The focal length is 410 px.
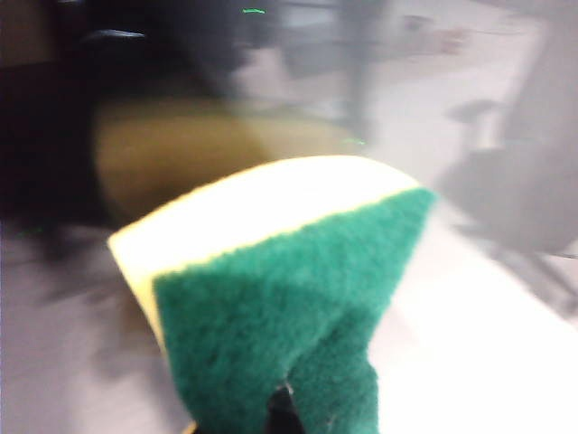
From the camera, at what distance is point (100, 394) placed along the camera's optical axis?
0.579 m

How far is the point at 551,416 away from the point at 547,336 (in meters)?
0.139

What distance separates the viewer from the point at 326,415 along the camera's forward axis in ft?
0.327

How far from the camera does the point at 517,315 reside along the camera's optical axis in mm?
683

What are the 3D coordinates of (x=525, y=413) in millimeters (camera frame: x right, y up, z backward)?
(305, -261, -549)

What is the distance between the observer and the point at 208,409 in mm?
77

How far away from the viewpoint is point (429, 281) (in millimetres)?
742

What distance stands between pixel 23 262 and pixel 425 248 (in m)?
0.778

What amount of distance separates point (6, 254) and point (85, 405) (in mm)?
401

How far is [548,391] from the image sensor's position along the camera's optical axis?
57.4 cm

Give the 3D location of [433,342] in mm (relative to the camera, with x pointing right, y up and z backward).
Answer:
(212, -193, -640)

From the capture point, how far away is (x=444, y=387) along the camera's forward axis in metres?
0.581

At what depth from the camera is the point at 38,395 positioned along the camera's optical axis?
1.897 ft

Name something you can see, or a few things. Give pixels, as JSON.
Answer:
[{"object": "sponge", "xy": [289, 289]}]

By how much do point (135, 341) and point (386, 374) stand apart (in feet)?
1.269
